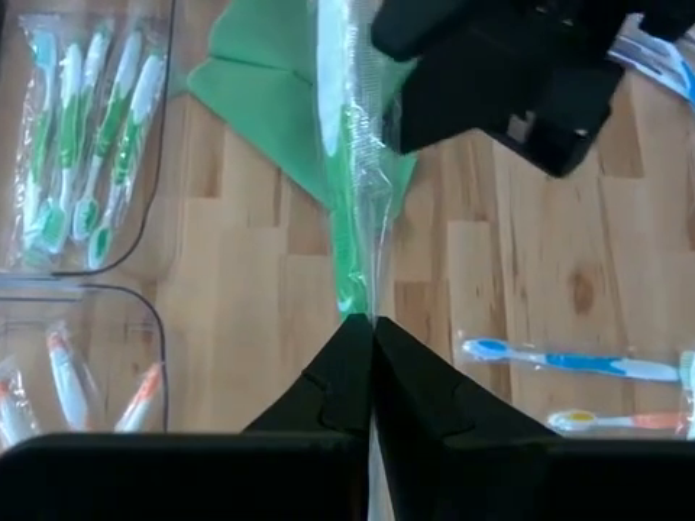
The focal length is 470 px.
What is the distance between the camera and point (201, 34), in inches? 15.1
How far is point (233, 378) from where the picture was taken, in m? 0.332
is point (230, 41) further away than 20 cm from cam yes
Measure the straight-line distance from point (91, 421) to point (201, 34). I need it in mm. 311
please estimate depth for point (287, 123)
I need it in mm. 357
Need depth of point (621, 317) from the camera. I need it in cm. 37.8
